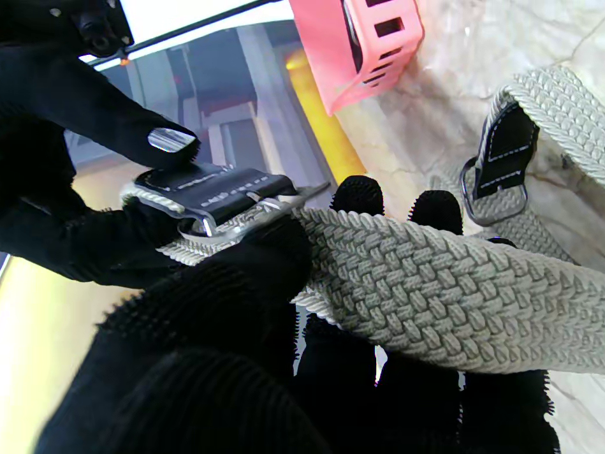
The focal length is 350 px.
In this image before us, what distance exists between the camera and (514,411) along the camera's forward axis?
0.089 meters

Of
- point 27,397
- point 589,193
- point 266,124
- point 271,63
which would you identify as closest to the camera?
point 589,193

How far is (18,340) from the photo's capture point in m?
0.501

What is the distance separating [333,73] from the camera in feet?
1.274

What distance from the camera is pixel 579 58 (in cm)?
15.0

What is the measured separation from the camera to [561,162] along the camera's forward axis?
180 mm

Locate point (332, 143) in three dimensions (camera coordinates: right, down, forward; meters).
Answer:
(0.062, -0.166, 0.705)

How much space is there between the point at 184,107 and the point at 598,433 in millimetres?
899

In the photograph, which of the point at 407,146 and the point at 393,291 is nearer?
the point at 393,291

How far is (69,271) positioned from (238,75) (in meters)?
0.834

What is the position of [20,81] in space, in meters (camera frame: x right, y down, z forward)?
(-0.109, -0.056, 0.144)

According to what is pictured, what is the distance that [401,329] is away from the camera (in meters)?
0.093

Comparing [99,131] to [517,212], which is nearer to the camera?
[99,131]

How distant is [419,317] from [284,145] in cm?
65.5

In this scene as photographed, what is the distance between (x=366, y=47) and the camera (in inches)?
10.75

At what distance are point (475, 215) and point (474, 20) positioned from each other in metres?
0.122

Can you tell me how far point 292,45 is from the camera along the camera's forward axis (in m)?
0.906
